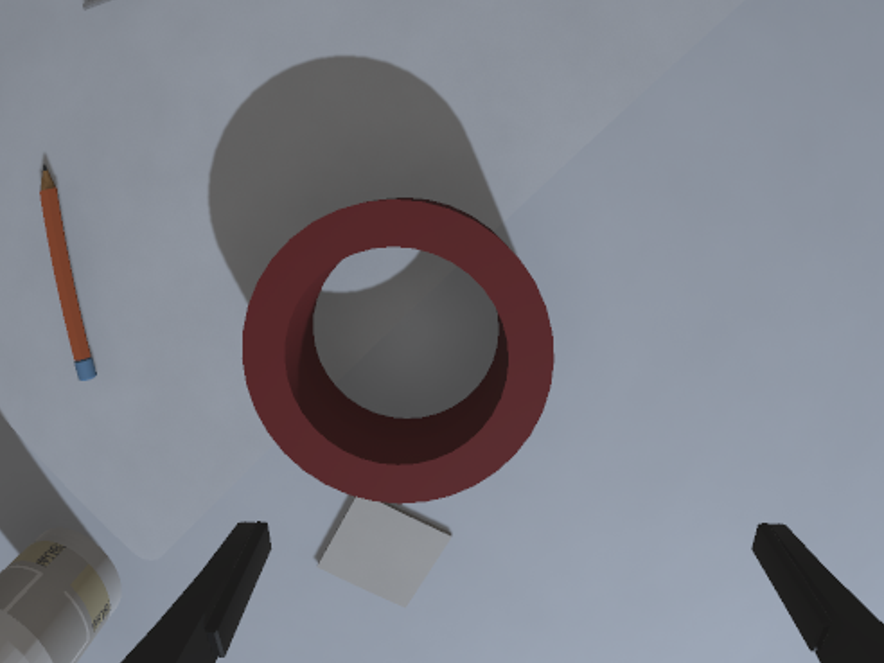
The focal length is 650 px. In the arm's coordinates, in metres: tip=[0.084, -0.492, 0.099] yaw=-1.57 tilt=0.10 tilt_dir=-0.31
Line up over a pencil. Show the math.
Pencil: pixel (65, 279)
Spot straight below the gripper: (483, 355)
Error right in the picture: about -0.183 m
Error up in the picture: about 0.031 m
Picture right, in the arm's axes = (cos(yaw), sin(yaw)) = (cos(-1.57), sin(-1.57)) = (0.001, -1.000)
Picture up, in the arm's axes = (-sin(yaw), cos(yaw)) = (1.000, 0.001)
Move = error right * picture right + error up * picture up = -0.183 * (0.001, -1.000) + 0.031 * (1.000, 0.001) = (0.031, 0.183) m
New position = tip + move = (0.084, -0.492) + (0.031, 0.183) = (0.115, -0.309) m
Distance to move = sqrt(0.031^2 + 0.183^2) = 0.186 m
Already lined up (within 0.02 m)? 0.186 >= 0.02, so no
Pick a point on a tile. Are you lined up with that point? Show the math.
Tile: pixel (383, 550)
Spot straight below the gripper: (483, 355)
Error right in the picture: about -0.042 m
Error up in the picture: about -0.092 m
Picture right, in the arm's axes = (cos(yaw), sin(yaw)) = (cos(-1.57), sin(-1.57)) = (0.001, -1.000)
Picture up, in the arm's axes = (-sin(yaw), cos(yaw)) = (1.000, 0.001)
Move = error right * picture right + error up * picture up = -0.042 * (0.001, -1.000) + (-0.092) * (1.000, 0.001) = (-0.092, 0.042) m
New position = tip + move = (0.084, -0.492) + (-0.092, 0.042) = (-0.008, -0.450) m
Distance to move = sqrt((-0.092)^2 + 0.042^2) = 0.101 m
Lined up (within 0.02 m)? 0.101 >= 0.02, so no
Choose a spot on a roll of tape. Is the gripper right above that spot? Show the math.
Roll of tape: pixel (365, 435)
Spot straight below the gripper: (483, 355)
Error right in the picture: about -0.045 m
Error up in the picture: about -0.025 m
Picture right, in the arm's axes = (cos(yaw), sin(yaw)) = (cos(-1.57), sin(-1.57)) = (0.001, -1.000)
Picture up, in the arm's axes = (-sin(yaw), cos(yaw)) = (1.000, 0.001)
Move = error right * picture right + error up * picture up = -0.045 * (0.001, -1.000) + (-0.025) * (1.000, 0.001) = (-0.025, 0.045) m
New position = tip + move = (0.084, -0.492) + (-0.025, 0.045) = (0.059, -0.447) m
Distance to move = sqrt((-0.025)^2 + 0.045^2) = 0.051 m
Lined up (within 0.02 m)? 0.051 >= 0.02, so no
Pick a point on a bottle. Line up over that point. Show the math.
Bottle: pixel (22, 636)
Spot straight below the gripper: (483, 355)
Error right in the picture: about -0.191 m
Error up in the picture: about -0.107 m
Picture right, in the arm's axes = (cos(yaw), sin(yaw)) = (cos(-1.57), sin(-1.57)) = (0.001, -1.000)
Picture up, in the arm's axes = (-sin(yaw), cos(yaw)) = (1.000, 0.001)
Move = error right * picture right + error up * picture up = -0.191 * (0.001, -1.000) + (-0.107) * (1.000, 0.001) = (-0.107, 0.191) m
New position = tip + move = (0.084, -0.492) + (-0.107, 0.191) = (-0.023, -0.301) m
Distance to move = sqrt((-0.107)^2 + 0.191^2) = 0.219 m
Already lined up (within 0.02 m)? 0.219 >= 0.02, so no
